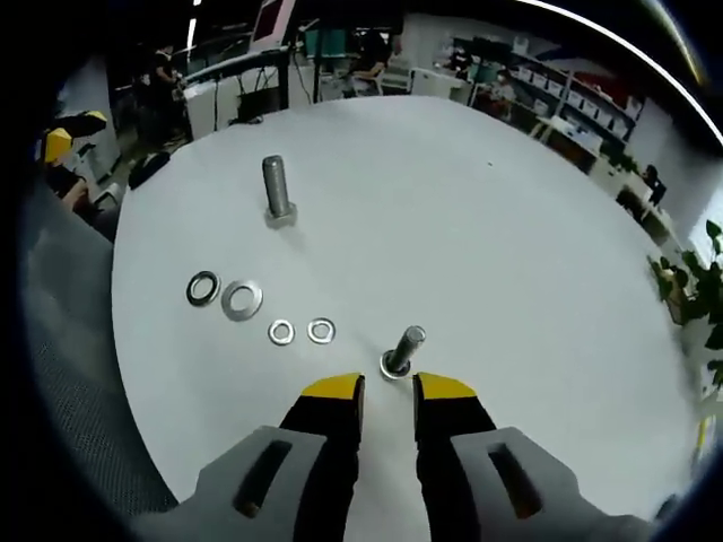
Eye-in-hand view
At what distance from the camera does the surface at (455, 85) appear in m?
2.691 m
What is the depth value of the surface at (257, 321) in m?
0.155 m
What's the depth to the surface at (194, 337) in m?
0.137 m
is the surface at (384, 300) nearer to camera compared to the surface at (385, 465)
No
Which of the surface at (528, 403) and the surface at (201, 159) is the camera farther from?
The surface at (201, 159)
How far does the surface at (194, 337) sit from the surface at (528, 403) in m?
0.259 m
